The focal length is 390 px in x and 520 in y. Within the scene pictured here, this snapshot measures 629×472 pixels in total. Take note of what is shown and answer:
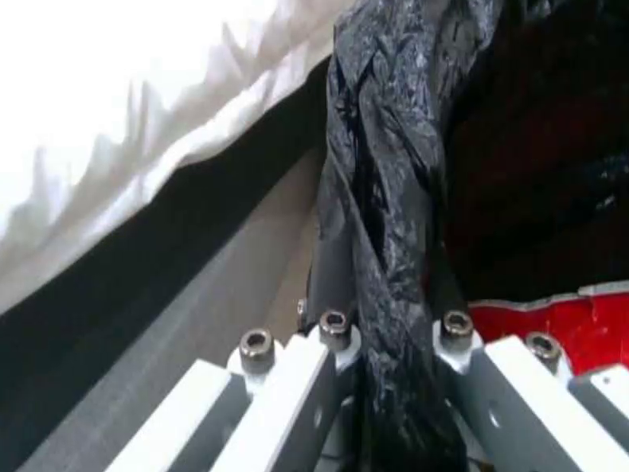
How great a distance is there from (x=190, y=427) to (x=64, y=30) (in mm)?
304

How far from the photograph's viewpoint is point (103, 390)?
40.3cm

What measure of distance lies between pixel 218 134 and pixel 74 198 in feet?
0.517

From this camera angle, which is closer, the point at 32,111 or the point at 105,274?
the point at 32,111

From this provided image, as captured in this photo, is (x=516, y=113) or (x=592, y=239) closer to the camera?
(x=516, y=113)

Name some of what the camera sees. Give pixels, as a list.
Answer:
- bag (388, 182)

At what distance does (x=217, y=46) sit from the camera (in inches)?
16.01

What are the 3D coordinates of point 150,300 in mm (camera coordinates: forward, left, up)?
(446, 181, -54)

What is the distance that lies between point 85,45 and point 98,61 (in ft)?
0.037

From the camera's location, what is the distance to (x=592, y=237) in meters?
0.190

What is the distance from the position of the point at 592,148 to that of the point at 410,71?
11.6cm

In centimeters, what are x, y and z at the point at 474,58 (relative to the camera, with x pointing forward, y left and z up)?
(12.1, -5.2, 4.3)

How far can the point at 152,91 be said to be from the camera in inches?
13.85

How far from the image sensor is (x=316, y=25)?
21.64 inches

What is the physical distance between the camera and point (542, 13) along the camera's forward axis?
13.1 centimetres

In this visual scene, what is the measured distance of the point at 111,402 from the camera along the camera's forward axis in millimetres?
399

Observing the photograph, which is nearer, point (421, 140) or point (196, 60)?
point (421, 140)

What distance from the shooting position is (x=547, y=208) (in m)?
0.188
